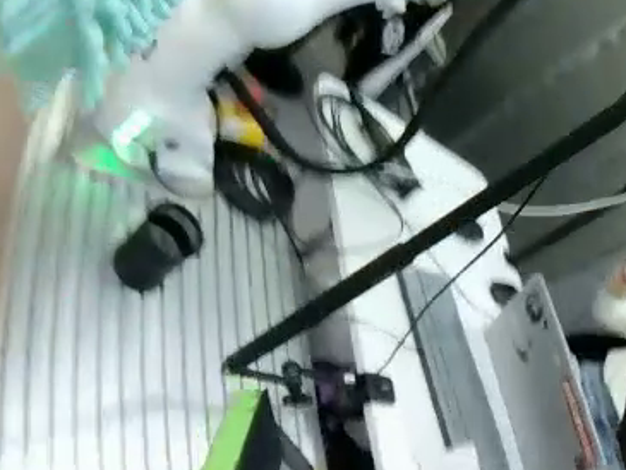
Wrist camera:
How far are the surface at (467, 333) and the surface at (234, 450) from each other?
A: 23.5 centimetres B: 48.8 centimetres C: 101.4 centimetres
C: 101.4 centimetres
between the surface at (467, 333) and the surface at (139, 246) which is further from camera
A: the surface at (139, 246) B: the surface at (467, 333)
B: the surface at (467, 333)
What's the range from the camera to the surface at (74, 211)?
A: 35.9 centimetres B: 78.1 centimetres
B: 78.1 centimetres
The surface at (234, 450) vs the surface at (448, 465): is the first one farther from the camera?
A: Yes B: No
B: No
Looking at this photo, what's the depth of the surface at (373, 265)?
A: 26.4 centimetres B: 118.8 centimetres C: 55.9 centimetres
C: 55.9 centimetres
At what distance from the camera does the surface at (124, 249) appear?
A: 78.1 centimetres B: 160.0 centimetres
A: 78.1 centimetres
What's the length of the vector from the surface at (124, 249) to the surface at (448, 465)?
A: 196.5 centimetres B: 101.4 centimetres C: 52.3 centimetres
C: 52.3 centimetres
What's the spatial distance between the surface at (373, 265) and the surface at (139, 246)?
A: 33.7 centimetres B: 7.6 centimetres C: 16.0 centimetres
A: 33.7 centimetres
